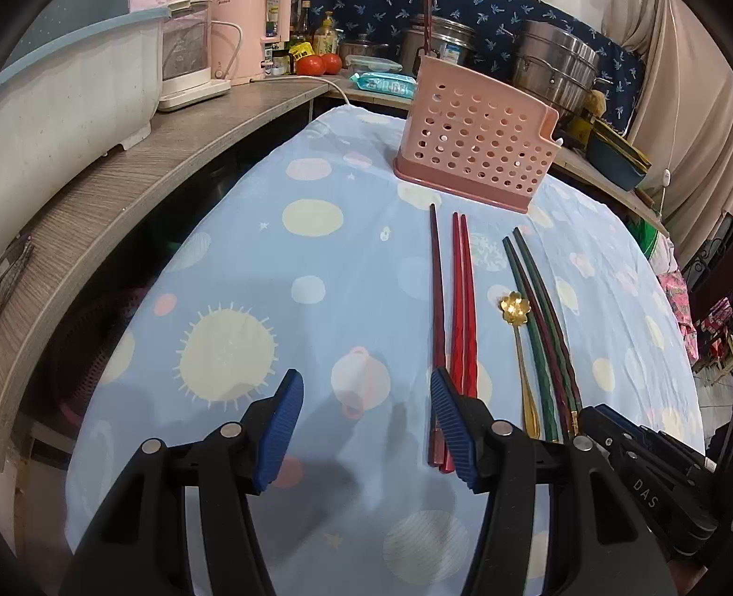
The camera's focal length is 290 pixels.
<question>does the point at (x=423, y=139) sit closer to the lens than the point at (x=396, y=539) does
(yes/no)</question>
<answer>No</answer>
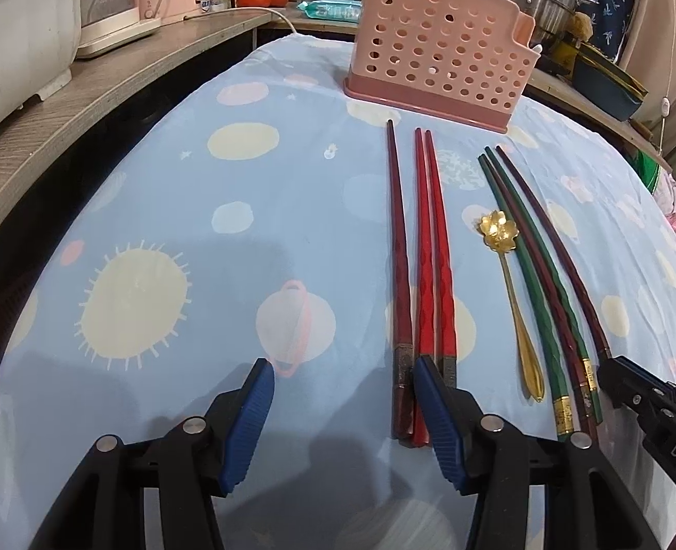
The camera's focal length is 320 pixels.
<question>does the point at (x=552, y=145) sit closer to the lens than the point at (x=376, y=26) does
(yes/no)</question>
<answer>No</answer>
